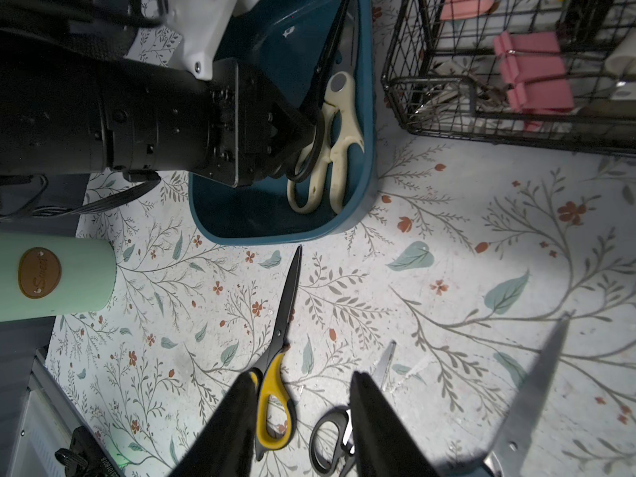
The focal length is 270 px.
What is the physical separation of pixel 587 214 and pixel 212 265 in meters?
0.315

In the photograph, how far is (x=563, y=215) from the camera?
17.2 centimetres

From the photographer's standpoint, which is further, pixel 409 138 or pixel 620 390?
pixel 409 138

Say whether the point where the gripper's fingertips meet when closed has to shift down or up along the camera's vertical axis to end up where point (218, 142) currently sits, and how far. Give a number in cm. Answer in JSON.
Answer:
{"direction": "up", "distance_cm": 10.5}

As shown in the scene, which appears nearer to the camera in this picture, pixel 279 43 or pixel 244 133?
pixel 244 133

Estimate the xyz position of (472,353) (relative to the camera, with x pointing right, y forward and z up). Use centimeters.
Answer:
(10.3, 18.6, -7.2)

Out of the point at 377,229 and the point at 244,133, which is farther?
the point at 377,229

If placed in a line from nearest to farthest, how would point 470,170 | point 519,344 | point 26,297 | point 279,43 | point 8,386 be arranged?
point 519,344
point 470,170
point 279,43
point 26,297
point 8,386

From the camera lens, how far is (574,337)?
0.543ft

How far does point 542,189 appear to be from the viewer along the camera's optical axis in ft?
0.584

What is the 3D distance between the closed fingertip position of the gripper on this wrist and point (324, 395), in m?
0.153

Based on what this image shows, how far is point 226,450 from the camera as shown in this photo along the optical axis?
62 millimetres

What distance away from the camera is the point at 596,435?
0.159 m

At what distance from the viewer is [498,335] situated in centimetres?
18.1

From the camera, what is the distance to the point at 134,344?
348mm

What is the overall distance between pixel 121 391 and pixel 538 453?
0.445 metres

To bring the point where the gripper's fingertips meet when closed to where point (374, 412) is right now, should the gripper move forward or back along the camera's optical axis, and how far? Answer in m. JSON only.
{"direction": "back", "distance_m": 0.021}

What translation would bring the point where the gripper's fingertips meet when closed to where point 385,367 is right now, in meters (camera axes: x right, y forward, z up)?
(0.054, 0.112, -0.042)

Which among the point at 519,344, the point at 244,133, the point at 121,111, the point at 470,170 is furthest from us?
the point at 470,170

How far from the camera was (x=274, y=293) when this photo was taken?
26.0cm

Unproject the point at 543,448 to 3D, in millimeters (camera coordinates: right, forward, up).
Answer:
(133, 167, -116)

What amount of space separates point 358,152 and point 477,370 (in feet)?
0.567

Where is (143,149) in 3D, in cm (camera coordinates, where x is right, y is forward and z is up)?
(-8.9, 13.0, 4.2)

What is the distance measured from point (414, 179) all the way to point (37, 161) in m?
0.219

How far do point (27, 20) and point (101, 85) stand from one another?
28mm

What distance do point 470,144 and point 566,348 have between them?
0.437 ft

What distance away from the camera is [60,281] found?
1.065 feet
